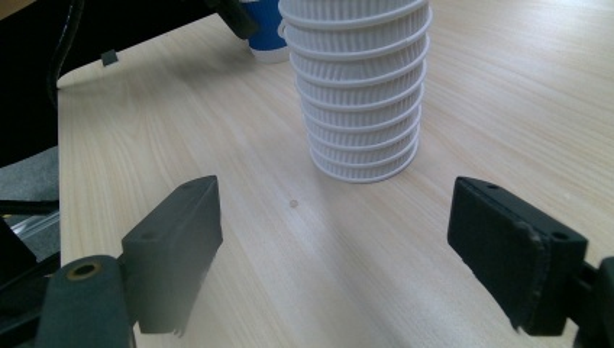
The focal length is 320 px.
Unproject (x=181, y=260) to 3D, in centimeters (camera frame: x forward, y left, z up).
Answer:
(7.1, 2.8, -1.9)

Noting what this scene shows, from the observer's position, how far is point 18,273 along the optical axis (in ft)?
1.377

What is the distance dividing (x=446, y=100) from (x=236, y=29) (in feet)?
0.675

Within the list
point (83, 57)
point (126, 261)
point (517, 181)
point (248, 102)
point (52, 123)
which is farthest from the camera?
point (52, 123)

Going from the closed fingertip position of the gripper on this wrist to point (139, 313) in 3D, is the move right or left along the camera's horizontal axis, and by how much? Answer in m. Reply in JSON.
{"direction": "left", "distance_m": 0.045}

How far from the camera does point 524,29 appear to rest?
306 millimetres

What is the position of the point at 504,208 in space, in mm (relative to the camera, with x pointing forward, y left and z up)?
(78, -49, -9)

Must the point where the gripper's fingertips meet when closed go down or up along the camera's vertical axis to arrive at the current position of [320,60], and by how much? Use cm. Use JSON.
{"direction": "up", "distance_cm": 6.2}

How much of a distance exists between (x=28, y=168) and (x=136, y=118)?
159.9 centimetres

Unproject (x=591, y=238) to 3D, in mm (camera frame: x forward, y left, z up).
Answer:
(161, -147, -34)

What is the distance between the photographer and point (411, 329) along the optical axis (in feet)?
0.478

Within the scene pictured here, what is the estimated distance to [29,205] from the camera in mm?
1119

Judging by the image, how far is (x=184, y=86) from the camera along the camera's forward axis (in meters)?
0.347

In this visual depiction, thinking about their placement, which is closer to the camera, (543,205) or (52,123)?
(543,205)

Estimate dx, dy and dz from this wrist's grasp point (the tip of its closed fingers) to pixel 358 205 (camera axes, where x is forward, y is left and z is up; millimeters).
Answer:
(87, -24, -13)

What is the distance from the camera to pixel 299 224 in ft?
0.646

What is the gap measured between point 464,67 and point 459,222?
0.775 feet

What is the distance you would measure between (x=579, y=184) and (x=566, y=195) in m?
0.012

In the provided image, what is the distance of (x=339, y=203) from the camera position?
0.663 feet

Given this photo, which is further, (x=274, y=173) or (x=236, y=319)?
(x=274, y=173)

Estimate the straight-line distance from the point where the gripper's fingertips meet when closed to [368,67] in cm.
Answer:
7.2

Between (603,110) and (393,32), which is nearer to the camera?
(393,32)

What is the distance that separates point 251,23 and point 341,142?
0.605 feet

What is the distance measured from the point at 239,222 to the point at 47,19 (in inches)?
45.21

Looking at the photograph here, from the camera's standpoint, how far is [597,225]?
0.165 meters

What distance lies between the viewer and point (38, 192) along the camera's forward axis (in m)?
1.331

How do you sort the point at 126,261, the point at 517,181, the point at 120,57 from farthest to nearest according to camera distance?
the point at 120,57, the point at 517,181, the point at 126,261
